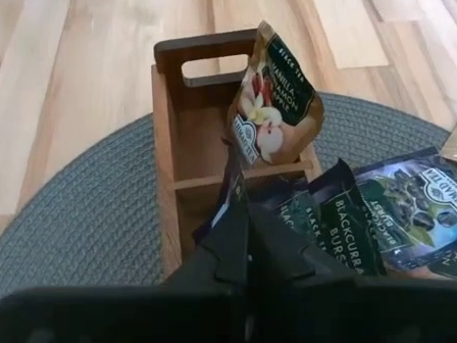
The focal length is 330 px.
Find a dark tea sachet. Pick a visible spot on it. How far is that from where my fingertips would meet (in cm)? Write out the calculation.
Where the fingertips would meet: pixel (245, 217), depth ~ 10.9 cm
Dark tea sachet: pixel (425, 210), depth ~ 18.0 cm
Forward = object depth - fingertip depth = 18.0 - 10.9 = 7.1 cm
Right of the fingertips ~ 10.6 cm
Down from the fingertips ~ 0.9 cm
Distance = sqrt(forward**2 + right**2 + down**2) = sqrt(7.1**2 + 10.6**2 + 0.9**2) = 12.8 cm
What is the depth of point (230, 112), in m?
0.209
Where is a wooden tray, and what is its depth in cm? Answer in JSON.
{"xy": [192, 101], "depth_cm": 21.6}
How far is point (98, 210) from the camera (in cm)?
20.5
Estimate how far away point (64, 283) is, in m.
0.184
